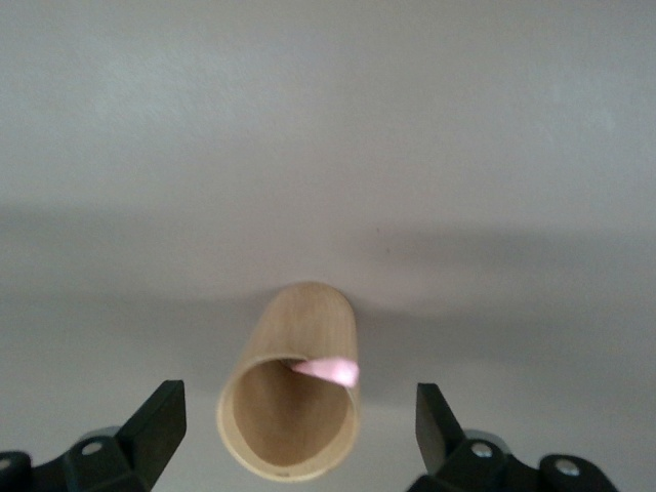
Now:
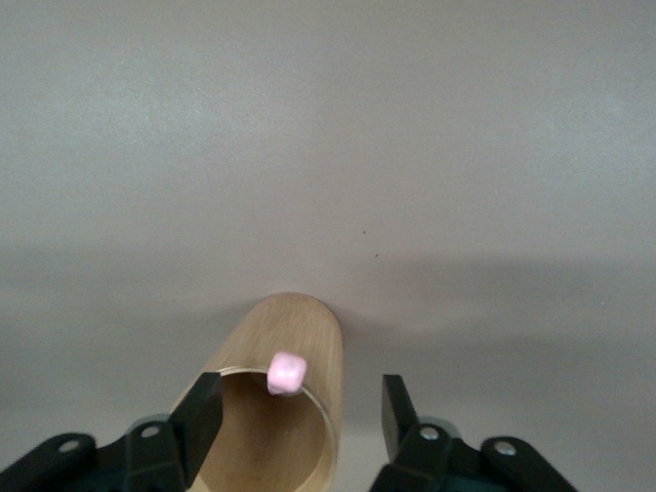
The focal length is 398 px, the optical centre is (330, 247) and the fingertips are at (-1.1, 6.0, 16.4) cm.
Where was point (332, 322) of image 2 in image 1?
[348, 308]
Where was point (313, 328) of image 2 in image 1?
[334, 317]
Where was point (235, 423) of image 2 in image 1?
[265, 395]
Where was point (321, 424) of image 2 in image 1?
[341, 400]
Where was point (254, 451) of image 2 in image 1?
[283, 419]
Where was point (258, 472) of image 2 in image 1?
[288, 436]
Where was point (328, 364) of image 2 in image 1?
[349, 350]
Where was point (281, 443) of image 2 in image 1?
[304, 413]
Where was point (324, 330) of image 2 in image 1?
[343, 318]
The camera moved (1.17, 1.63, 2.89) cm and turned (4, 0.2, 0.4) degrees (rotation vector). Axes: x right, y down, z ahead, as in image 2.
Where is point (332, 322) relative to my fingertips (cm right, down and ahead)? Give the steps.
Match in image 1: (348, 308)
Lens distortion: small
Without the rotation = (348, 308) rotated by (-4, -0.2, -0.4) degrees = (347, 337)
Shift in x = 347 − 332 = 15 px
Pixels from centre = 347 − 330 = 17 px
Depth = (focal length × move right − pixels from centre × move ahead) ÷ shift = (398 × 1.17 − 17 × 2.89) ÷ 15 = (465.66 − 49.13) ÷ 15 = 416.53 ÷ 15 = 27.8 cm
Right of the camera = (x − centre x) × depth ÷ focal length = (332 − 330) × 27.8 ÷ 398 = 0.1 cm
Down from the camera = (y − centre y) × depth ÷ focal length = (322 − 247) × 27.8 ÷ 398 = 5.2 cm
Offset = (right, down, depth) − fingertips = (0.1, 5.2, 27.8) − (-1.1, 6.0, 16.4) = (1.2, -0.8, 11.4) cm
Between the fingers? no
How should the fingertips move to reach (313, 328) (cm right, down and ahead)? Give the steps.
Match in image 1: (334, 317)
Lens distortion: small
Without the rotation = (334, 317) rotated by (-4, -0.2, -0.4) degrees = (333, 346)
Shift in x = 333 − 313 = 20 px
Pixels from centre = 333 − 330 = 3 px
Depth = (focal length × move right − pixels from centre × move ahead) ÷ shift = (398 × 1.17 − 3 × 2.89) ÷ 20 = (465.66 − 8.67) ÷ 20 = 456.99 ÷ 20 = 22.8 cm
Right of the camera = (x − centre x) × depth ÷ focal length = (313 − 330) × 22.8 ÷ 398 = -1.0 cm
Down from the camera = (y − centre y) × depth ÷ focal length = (328 − 247) × 22.8 ÷ 398 = 4.6 cm
Offset = (right, down, depth) − fingertips = (-1.0, 4.6, 22.8) − (-1.1, 6.0, 16.4) = (0.1, -1.4, 6.4) cm
Between the fingers? no
